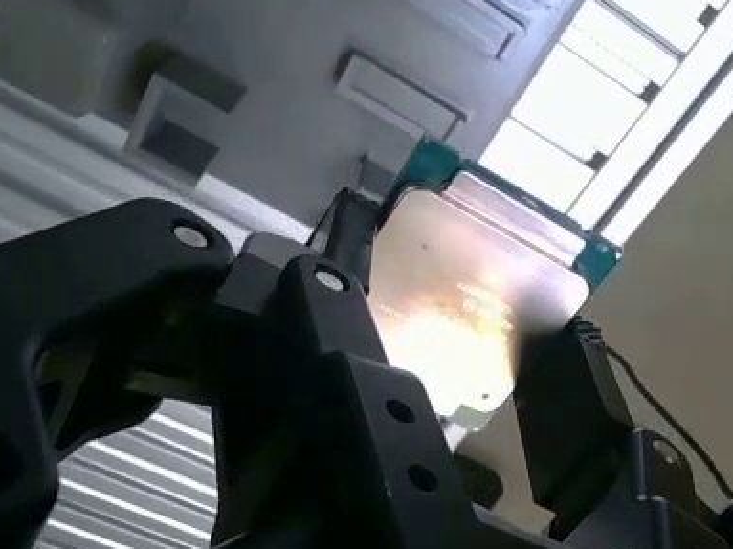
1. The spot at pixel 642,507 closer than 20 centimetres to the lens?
yes
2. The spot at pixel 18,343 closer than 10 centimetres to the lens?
yes
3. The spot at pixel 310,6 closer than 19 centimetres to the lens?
no
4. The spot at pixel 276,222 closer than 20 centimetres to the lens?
no
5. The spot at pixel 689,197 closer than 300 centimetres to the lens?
yes
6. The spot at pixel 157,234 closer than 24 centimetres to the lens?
yes
